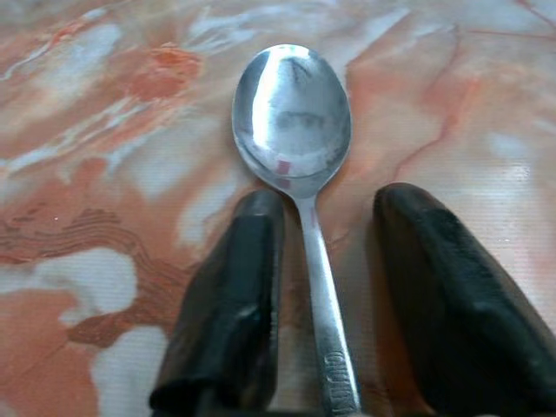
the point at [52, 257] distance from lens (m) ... 0.117
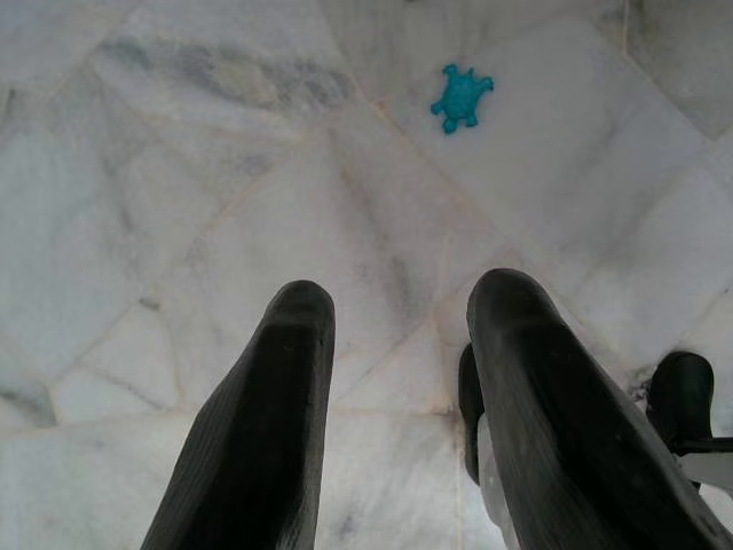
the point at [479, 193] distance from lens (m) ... 0.639
